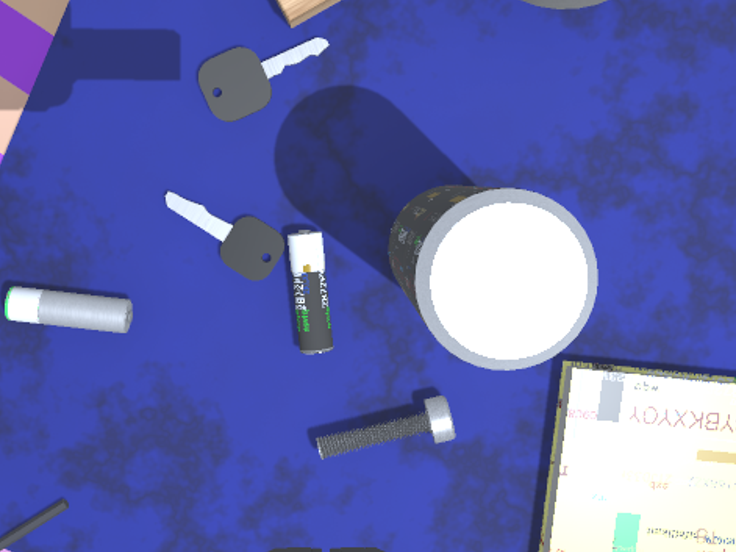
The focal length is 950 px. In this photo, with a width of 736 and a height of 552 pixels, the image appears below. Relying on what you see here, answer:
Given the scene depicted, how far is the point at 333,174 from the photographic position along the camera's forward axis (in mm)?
400

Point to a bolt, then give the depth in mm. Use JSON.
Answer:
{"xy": [425, 421], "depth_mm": 399}

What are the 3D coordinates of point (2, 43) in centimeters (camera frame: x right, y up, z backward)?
(-15.3, 9.7, -39.0)

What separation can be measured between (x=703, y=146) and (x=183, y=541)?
281mm

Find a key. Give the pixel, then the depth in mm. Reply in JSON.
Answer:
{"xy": [235, 238], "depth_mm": 397}

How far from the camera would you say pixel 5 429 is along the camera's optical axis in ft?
1.329

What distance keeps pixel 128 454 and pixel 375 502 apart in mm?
110

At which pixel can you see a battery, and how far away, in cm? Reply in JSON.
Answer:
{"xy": [310, 291], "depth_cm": 39.0}

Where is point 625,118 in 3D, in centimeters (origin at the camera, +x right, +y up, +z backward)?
(10.8, 6.6, -40.2)

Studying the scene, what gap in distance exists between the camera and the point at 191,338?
1.327 ft

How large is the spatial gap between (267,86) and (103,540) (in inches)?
8.25

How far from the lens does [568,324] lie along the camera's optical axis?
0.897ft

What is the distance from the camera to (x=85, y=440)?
407mm

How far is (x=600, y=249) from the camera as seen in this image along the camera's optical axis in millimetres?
408

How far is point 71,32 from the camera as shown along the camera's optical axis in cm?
38.9

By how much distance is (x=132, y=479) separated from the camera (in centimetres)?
41.0

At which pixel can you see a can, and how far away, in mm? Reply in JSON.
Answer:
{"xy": [494, 272], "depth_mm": 271}

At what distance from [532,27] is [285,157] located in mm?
116
